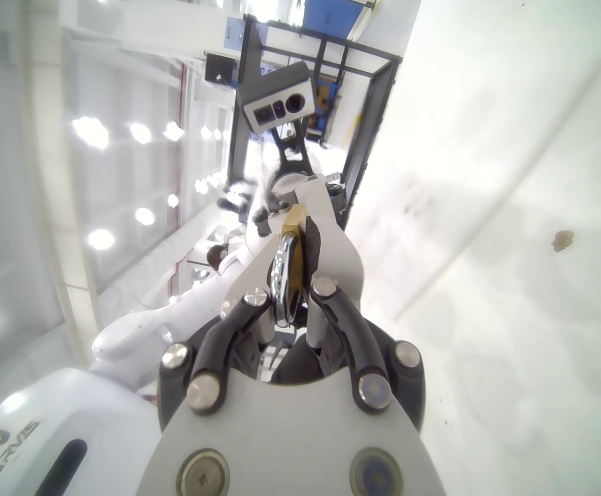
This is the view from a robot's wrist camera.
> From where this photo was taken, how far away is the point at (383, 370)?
6 centimetres.
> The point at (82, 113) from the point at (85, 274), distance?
261 centimetres.
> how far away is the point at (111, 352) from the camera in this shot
34 centimetres.
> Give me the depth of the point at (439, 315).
22 centimetres.
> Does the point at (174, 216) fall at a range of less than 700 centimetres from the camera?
Yep.
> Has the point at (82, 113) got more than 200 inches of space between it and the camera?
Nope.
